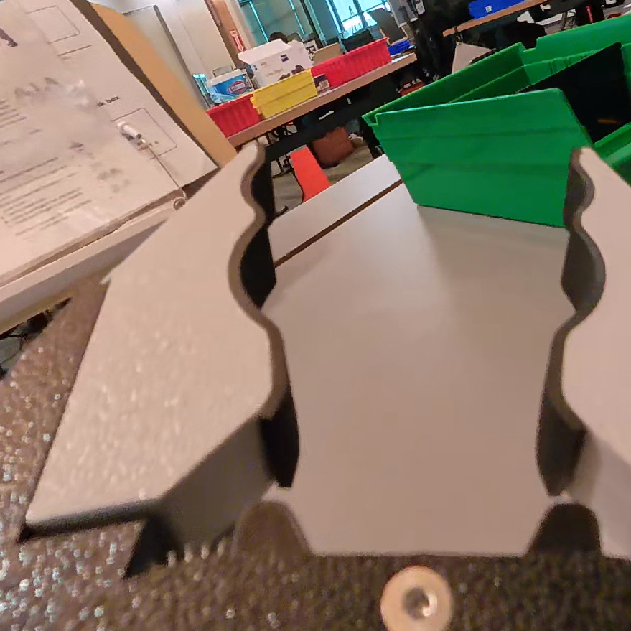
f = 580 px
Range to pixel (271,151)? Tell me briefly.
The distance between the lens and pixel (271,151) is 2.075 meters.
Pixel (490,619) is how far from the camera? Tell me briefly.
Measured from the camera, pixel (490,619) is 0.053 meters away.
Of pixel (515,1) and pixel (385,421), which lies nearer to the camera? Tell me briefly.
Comparing pixel (515,1) and pixel (385,421), the smaller distance from the camera belongs to pixel (385,421).
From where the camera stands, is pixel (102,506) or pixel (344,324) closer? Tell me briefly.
Comparing pixel (102,506) and pixel (344,324), the smaller distance from the camera belongs to pixel (102,506).
